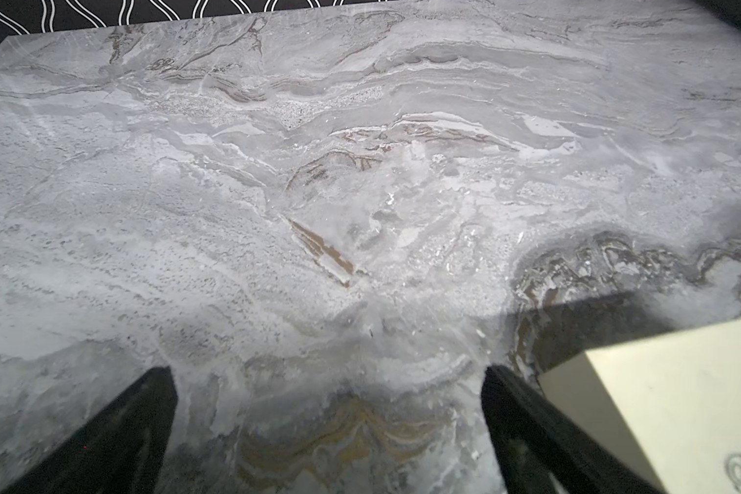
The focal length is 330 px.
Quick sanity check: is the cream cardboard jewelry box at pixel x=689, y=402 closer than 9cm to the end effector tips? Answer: No
